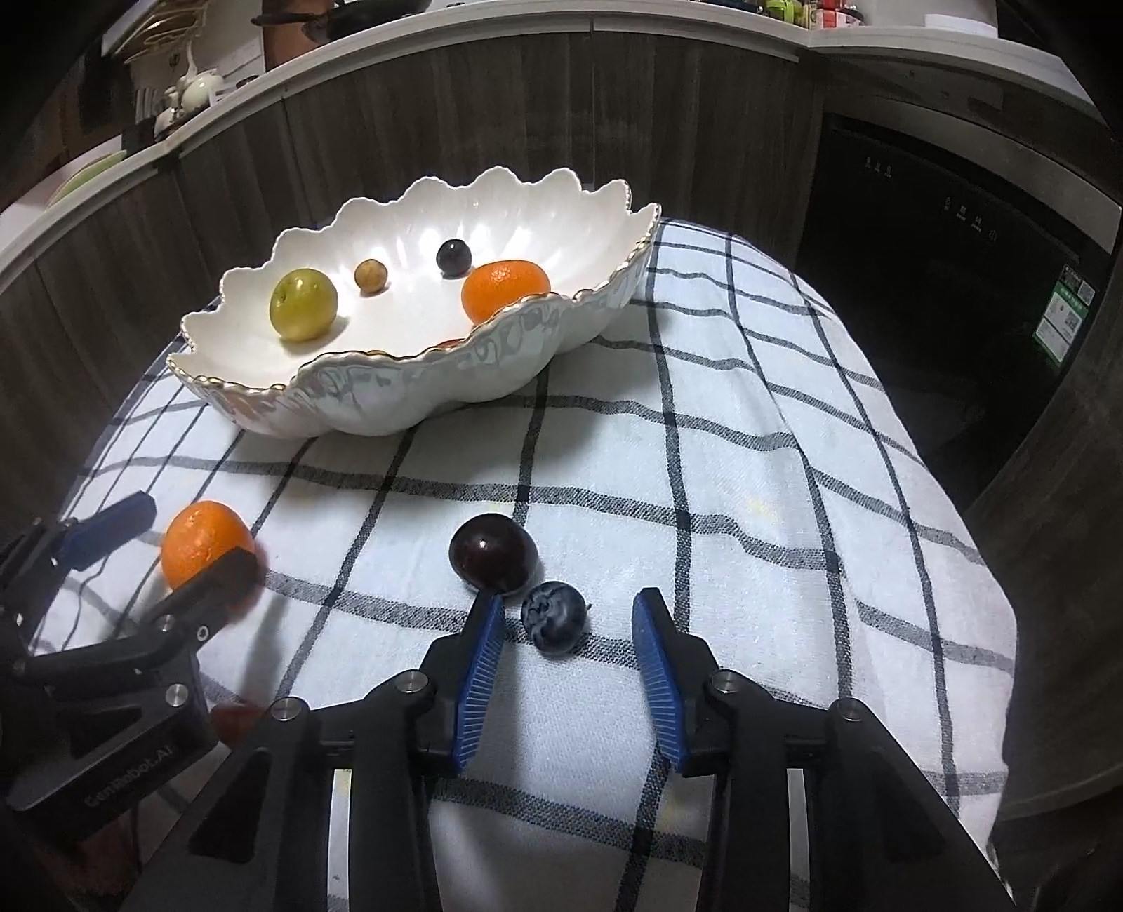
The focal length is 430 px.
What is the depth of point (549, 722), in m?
0.112
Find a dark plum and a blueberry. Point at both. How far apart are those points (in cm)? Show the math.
Dark plum: at (494, 550), depth ≈ 12.8 cm
Blueberry: at (553, 618), depth ≈ 11.8 cm
Gap across the image ≈ 2.5 cm
Depth gap = 12.8 - 11.8 = 1.0 cm
Distance = √(gap across the image² + depth gap²) = √(2.5² + 1.0²) = 2.7 cm
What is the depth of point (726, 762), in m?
0.058
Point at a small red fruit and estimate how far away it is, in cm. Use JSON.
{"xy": [231, 720], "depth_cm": 9.1}
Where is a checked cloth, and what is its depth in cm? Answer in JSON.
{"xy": [773, 491], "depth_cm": 15.3}
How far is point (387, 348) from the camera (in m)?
0.228
